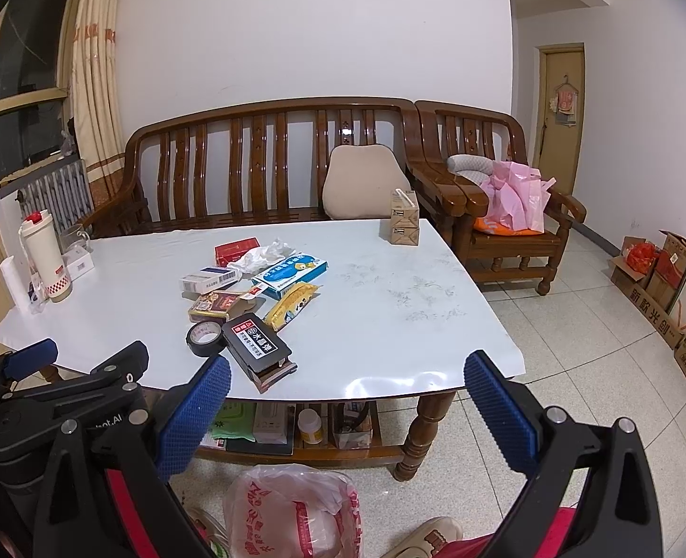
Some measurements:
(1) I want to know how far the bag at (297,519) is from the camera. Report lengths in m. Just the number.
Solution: 0.51
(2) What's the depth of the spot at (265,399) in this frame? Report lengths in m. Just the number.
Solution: 0.29
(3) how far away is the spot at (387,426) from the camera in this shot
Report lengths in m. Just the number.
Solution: 0.75
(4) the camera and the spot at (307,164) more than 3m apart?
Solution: nope
